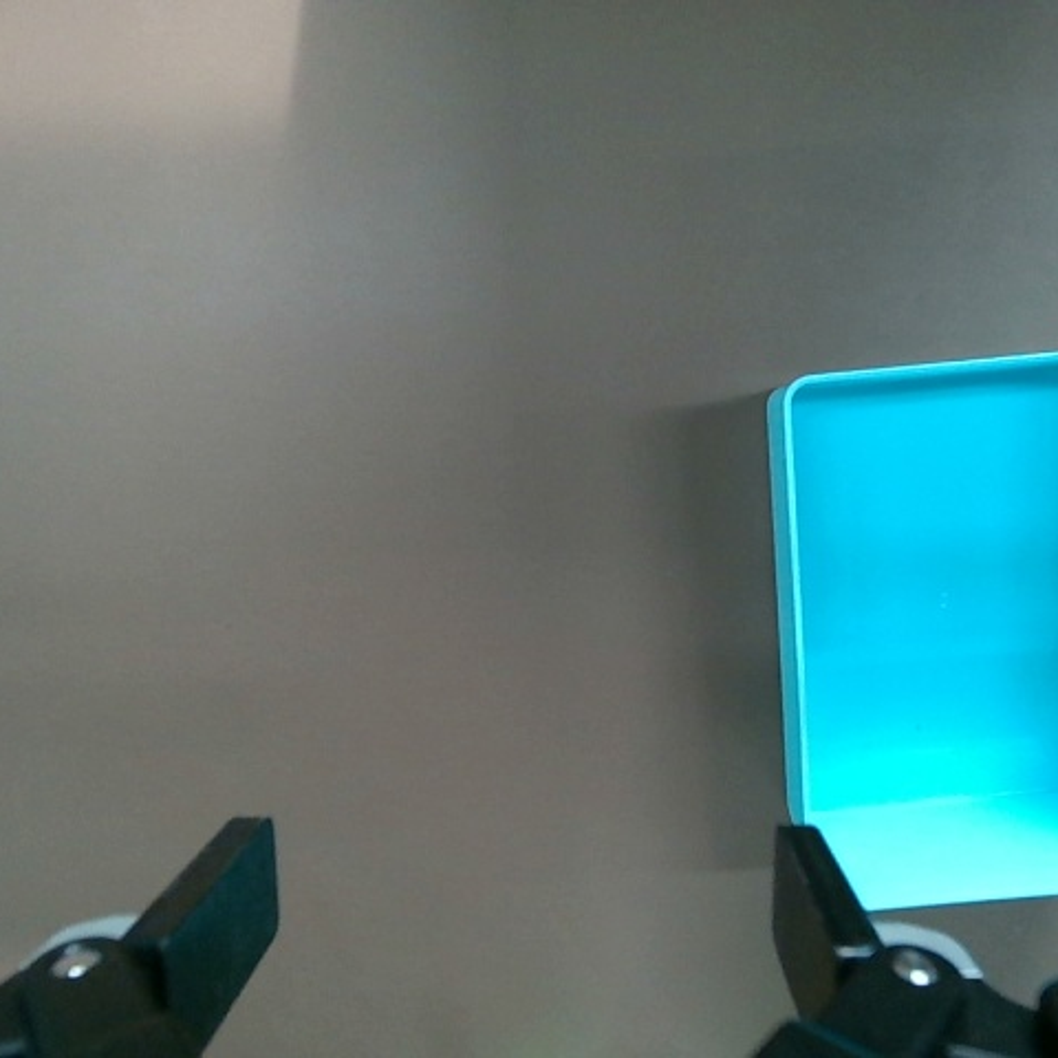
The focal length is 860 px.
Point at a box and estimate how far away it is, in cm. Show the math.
Position in the image: (1003, 530)
Opposite edges: (1002, 358), (1030, 896)
Span in the image = √((1030 - 1002)² + (896 - 358)²) = 539 px
Physical span ≈ 32.6 cm
Distance from the camera = focal length × physical span / span in the image = 860 × 32.6 / 539 = 52.0 cm
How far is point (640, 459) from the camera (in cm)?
55.9
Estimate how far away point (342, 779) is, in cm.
60.5
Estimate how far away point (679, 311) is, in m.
0.54
